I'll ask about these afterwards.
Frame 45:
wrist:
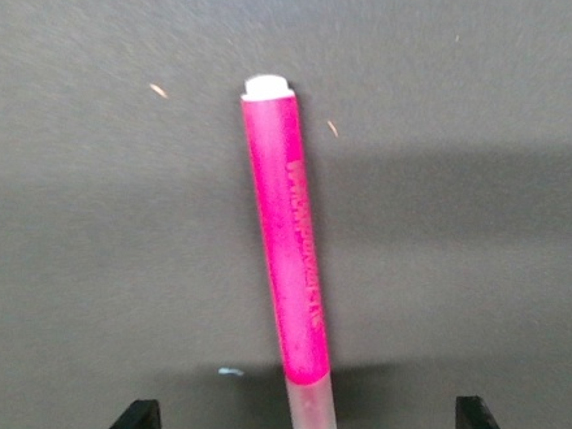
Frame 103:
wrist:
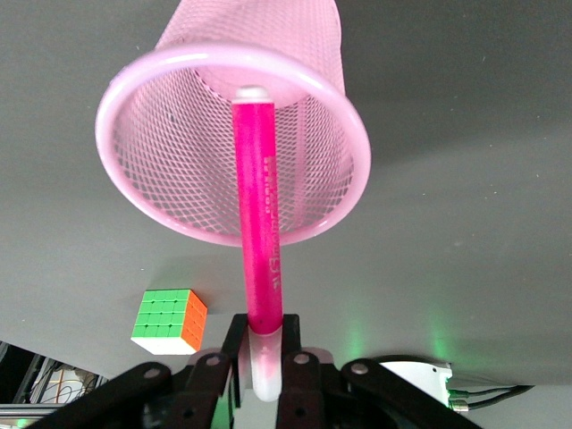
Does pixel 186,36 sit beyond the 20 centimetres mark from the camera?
No
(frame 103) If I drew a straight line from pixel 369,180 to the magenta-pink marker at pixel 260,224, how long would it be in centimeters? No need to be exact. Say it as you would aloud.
Fifteen centimetres
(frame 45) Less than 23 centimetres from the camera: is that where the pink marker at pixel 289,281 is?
Yes
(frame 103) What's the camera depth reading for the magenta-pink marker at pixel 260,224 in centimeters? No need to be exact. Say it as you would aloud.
Twelve centimetres
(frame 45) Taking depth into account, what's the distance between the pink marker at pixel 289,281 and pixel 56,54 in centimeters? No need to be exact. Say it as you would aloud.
Ten centimetres
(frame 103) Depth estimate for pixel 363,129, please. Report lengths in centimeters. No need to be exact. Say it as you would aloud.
Ten centimetres
